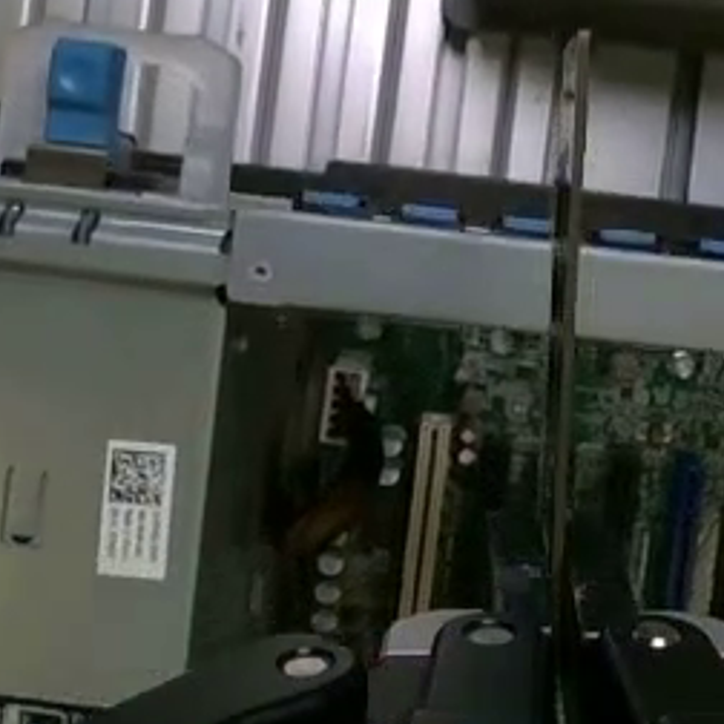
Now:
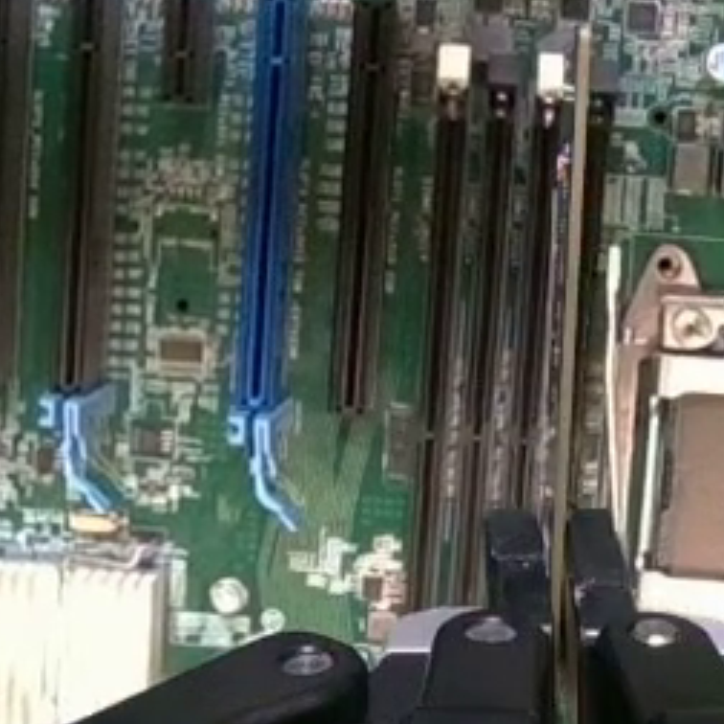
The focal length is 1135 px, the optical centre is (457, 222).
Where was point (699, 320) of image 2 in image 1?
out of view
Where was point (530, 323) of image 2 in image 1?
out of view
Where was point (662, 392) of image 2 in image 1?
out of view
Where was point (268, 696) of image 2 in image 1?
on the gripper
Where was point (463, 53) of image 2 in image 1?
out of view
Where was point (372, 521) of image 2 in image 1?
out of view
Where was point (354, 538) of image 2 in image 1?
out of view
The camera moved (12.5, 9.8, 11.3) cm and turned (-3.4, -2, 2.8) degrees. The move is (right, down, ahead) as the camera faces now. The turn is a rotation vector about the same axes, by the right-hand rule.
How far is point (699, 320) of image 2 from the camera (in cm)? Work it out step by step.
Match in image 1: out of view, so can't triangulate
Estimated depth ≈ 24.3 cm
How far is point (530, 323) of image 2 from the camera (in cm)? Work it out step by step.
Match in image 1: out of view, so can't triangulate
Estimated depth ≈ 24.6 cm
